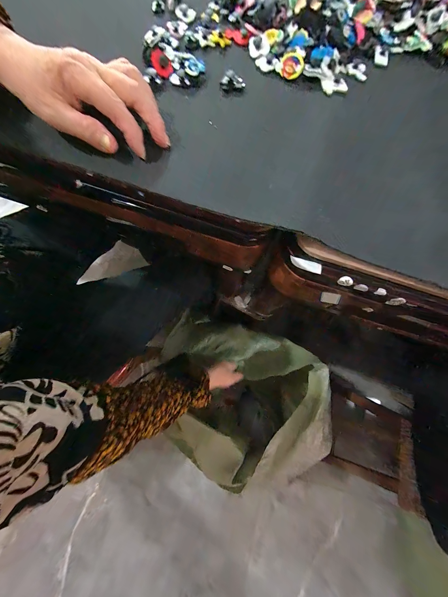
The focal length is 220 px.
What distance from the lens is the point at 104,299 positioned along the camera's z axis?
502 mm

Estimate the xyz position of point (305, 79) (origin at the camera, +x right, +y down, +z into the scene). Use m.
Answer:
(0.099, -0.268, 0.270)

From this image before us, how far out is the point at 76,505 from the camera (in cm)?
76.9

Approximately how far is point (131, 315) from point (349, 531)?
1105 mm

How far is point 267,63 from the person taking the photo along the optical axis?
10.73 inches

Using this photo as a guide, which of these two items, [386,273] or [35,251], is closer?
[386,273]

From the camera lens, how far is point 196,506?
773mm

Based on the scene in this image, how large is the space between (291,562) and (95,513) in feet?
2.48

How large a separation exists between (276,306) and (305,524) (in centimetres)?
93.4

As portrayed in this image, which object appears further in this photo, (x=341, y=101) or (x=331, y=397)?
(x=331, y=397)

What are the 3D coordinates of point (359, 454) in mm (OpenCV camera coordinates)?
(303, 348, 491)

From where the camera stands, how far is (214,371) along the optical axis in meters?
0.49

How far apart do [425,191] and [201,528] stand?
1141 mm

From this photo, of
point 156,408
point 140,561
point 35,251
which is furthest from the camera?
point 140,561

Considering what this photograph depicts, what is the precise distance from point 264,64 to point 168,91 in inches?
4.96

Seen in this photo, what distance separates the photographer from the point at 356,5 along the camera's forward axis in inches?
11.97

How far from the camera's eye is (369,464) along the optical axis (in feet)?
1.55

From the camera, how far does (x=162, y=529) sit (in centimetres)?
78.0

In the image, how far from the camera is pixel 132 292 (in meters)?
0.52

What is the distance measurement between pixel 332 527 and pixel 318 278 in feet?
3.60

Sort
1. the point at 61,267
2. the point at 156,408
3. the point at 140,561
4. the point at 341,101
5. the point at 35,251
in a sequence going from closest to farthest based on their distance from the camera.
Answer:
the point at 341,101, the point at 156,408, the point at 35,251, the point at 61,267, the point at 140,561

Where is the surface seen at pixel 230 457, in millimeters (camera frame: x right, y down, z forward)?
(15, 358, 497)

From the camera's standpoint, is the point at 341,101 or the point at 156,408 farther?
the point at 156,408
